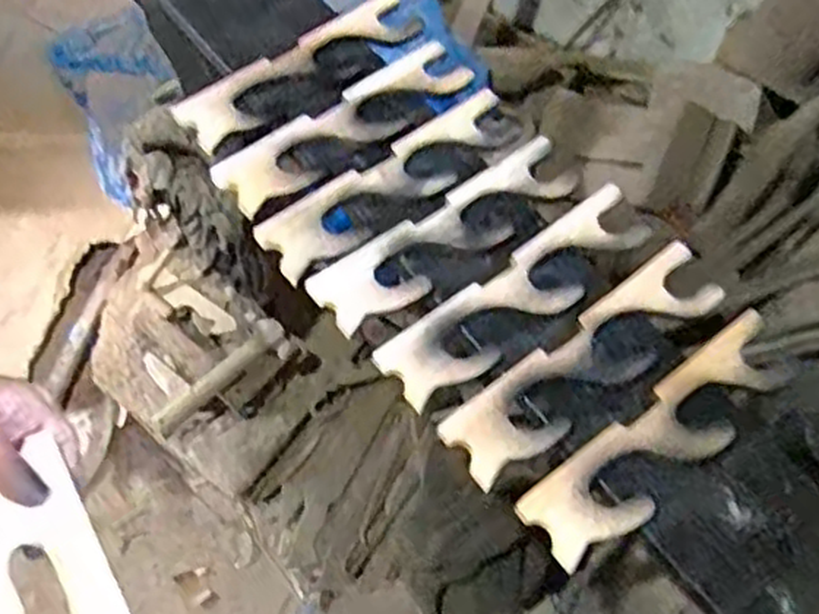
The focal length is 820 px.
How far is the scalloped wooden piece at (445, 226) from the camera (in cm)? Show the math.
Edge pixels: (335, 322), (575, 173)
Physical span ≈ 27.8 cm
Span in the image = sqrt((575 - 335)^2 + (322 - 173)^2) = 282 px
Depth = focal length * physical span / span in the image = 820 * 27.8 / 282 = 80.8 cm
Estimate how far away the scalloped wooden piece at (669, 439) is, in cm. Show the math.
Edge pixels: (521, 521), (763, 320)
Physical span ≈ 27.6 cm
Span in the image = sqrt((763 - 521)^2 + (521 - 320)^2) = 315 px
Depth = focal length * physical span / span in the image = 820 * 27.6 / 315 = 71.8 cm
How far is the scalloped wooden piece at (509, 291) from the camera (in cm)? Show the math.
Edge pixels: (404, 397), (643, 225)
Physical span ≈ 27.9 cm
Span in the image = sqrt((643 - 404)^2 + (397 - 225)^2) = 294 px
Depth = focal length * physical span / span in the image = 820 * 27.9 / 294 = 77.8 cm
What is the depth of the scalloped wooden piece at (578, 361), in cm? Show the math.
Edge pixels: (470, 474), (715, 284)
Physical span ≈ 28.2 cm
Span in the image = sqrt((715 - 470)^2 + (474 - 284)^2) = 310 px
Depth = focal length * physical span / span in the image = 820 * 28.2 / 310 = 74.6 cm
